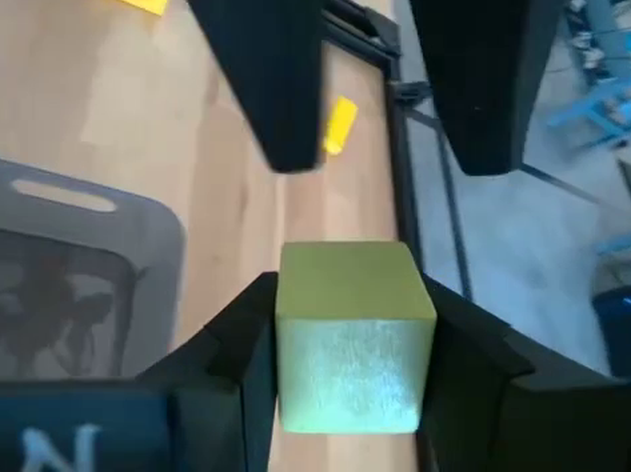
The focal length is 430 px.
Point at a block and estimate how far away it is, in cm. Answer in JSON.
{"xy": [355, 316], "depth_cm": 8.6}
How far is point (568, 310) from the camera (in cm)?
232.6
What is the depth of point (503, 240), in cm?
220.8
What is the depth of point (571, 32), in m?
3.127
